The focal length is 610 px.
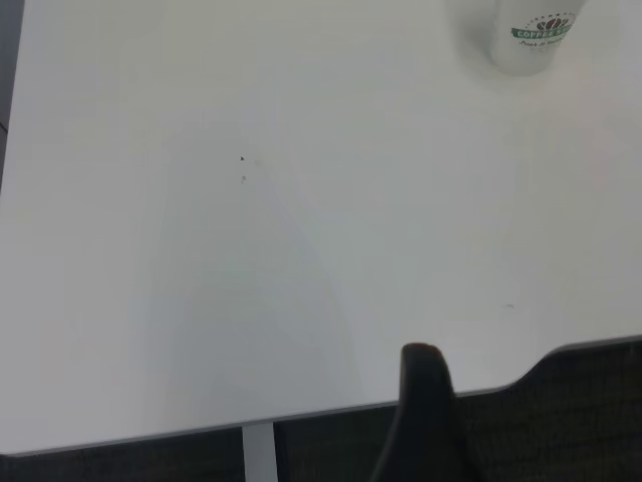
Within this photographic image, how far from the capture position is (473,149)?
1.868 feet

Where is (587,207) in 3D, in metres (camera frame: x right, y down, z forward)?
(0.225, -0.036, 0.538)

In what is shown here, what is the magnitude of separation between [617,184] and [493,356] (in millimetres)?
199

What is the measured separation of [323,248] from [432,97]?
0.627 ft

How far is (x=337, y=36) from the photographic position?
636 mm

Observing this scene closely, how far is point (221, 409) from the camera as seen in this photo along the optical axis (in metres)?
0.476

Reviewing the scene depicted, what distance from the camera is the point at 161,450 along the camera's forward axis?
1.434 m

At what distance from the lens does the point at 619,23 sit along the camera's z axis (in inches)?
24.57

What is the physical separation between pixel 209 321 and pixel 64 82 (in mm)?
306

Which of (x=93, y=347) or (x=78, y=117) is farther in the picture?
(x=78, y=117)

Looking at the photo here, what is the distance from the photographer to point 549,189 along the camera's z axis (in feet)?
1.796

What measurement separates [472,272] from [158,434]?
282 millimetres

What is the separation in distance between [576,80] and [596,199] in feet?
0.430

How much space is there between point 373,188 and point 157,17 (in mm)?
310

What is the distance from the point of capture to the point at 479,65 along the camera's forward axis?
61.0cm

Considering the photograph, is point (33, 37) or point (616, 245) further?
point (33, 37)

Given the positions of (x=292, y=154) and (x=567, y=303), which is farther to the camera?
(x=292, y=154)

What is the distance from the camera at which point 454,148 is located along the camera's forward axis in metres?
0.571

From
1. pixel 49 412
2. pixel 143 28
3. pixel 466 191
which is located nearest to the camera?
pixel 49 412

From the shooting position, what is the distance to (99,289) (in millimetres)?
524

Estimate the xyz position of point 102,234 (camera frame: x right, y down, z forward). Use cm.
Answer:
(-19.9, -1.2, 54.7)

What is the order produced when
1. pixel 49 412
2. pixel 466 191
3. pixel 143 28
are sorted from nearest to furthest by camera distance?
pixel 49 412
pixel 466 191
pixel 143 28

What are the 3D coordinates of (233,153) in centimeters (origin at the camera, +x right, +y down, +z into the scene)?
(-8.9, -9.0, 57.9)
